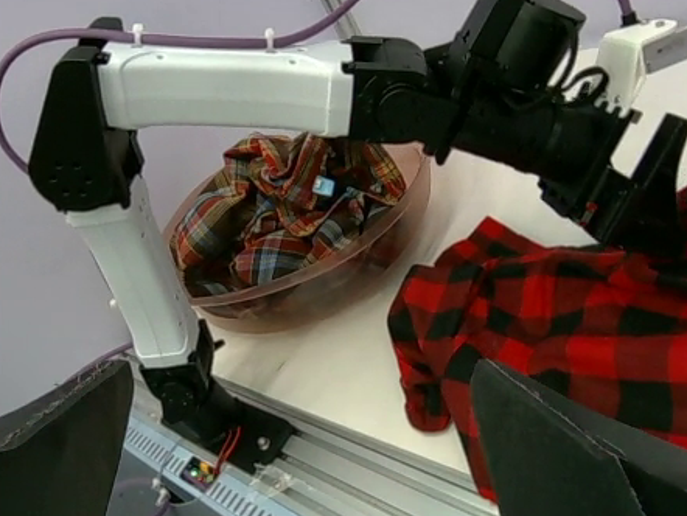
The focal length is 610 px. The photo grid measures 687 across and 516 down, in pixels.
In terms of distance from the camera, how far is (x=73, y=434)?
0.355ft

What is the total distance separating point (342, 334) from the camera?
746 millimetres

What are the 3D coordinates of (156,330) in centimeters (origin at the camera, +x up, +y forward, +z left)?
(-7.0, 57.5, 18.1)

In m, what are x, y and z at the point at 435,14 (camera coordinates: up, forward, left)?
(0.431, 1.106, -0.163)

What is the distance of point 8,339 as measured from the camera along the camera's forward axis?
31.98 inches

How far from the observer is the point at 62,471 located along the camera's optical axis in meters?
0.103

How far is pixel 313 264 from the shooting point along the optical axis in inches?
26.80

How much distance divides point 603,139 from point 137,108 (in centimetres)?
34.7

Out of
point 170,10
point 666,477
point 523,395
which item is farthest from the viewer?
point 170,10

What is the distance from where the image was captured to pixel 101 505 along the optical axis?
12.2cm

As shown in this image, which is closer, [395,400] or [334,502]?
[334,502]

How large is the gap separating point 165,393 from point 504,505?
54.9 centimetres

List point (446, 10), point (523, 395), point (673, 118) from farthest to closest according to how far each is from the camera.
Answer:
point (446, 10) > point (673, 118) > point (523, 395)

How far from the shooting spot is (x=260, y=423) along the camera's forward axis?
684 millimetres

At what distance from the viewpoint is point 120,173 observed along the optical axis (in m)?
0.473

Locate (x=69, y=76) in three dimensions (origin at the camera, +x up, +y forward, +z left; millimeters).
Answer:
(128, 423, 195)

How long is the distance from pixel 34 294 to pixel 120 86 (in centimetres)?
51.6

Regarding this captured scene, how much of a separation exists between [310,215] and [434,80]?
0.334m

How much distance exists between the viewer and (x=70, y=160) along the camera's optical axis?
17.83 inches

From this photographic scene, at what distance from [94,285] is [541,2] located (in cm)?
73.1

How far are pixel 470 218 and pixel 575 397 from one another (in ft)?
1.130

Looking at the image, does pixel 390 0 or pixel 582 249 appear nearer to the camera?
pixel 582 249

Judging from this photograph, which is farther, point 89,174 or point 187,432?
point 187,432
